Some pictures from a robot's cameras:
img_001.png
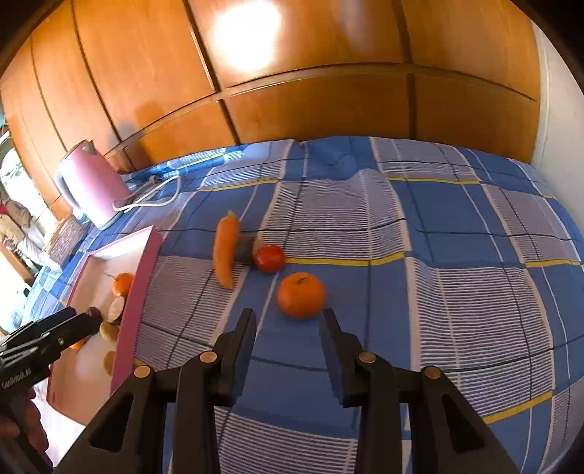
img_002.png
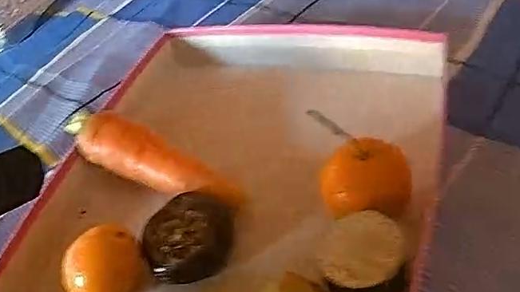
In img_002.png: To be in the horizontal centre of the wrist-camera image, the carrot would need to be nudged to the right.
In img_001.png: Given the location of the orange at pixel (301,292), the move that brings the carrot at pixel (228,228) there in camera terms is 8 cm to the right, 6 cm down and 9 cm back.
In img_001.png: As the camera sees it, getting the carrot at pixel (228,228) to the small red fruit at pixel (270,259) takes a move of 6 cm to the right, 4 cm down and 4 cm back.
